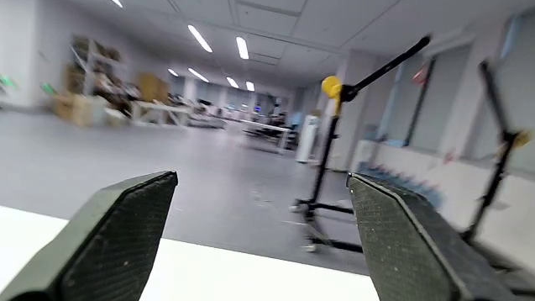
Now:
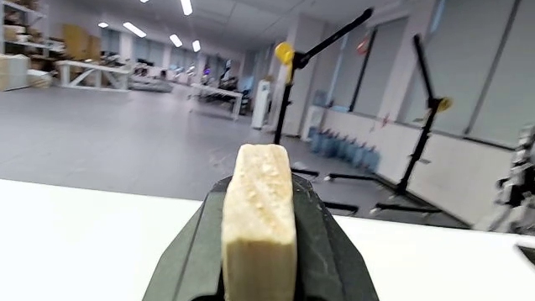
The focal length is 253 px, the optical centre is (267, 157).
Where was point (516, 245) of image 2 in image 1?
out of view
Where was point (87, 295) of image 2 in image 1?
out of view
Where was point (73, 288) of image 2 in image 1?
out of view
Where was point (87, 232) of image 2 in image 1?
hidden
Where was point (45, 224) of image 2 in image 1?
hidden
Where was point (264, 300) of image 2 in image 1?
out of view
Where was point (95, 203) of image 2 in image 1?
hidden
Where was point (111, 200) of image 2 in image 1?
hidden
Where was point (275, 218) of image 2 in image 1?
out of view
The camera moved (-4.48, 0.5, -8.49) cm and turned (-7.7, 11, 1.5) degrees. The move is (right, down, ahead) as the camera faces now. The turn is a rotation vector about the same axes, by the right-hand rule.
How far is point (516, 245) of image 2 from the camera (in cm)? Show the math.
Match in image 1: out of view, so can't triangulate
Estimated depth ~ 67.5 cm
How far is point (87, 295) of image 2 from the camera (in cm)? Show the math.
Match in image 1: out of view, so can't triangulate
Estimated depth ~ 28.2 cm
